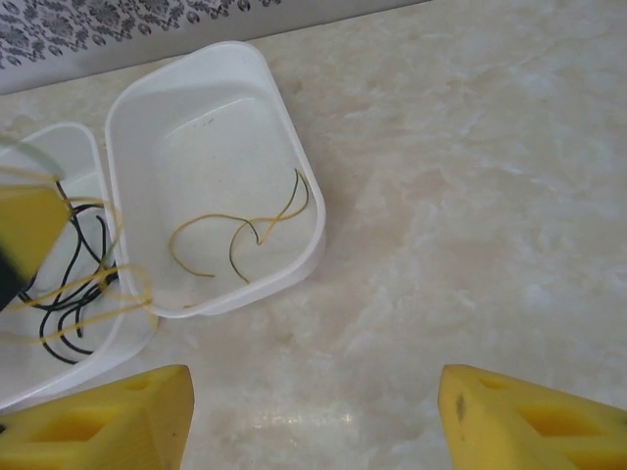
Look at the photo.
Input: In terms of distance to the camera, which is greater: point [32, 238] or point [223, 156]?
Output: point [223, 156]
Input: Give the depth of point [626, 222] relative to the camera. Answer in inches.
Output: 11.5
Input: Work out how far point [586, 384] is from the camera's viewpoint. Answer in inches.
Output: 10.3
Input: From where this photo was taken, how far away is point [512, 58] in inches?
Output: 14.3
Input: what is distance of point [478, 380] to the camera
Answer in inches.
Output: 3.2
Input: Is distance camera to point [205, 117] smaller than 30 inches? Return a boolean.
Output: true
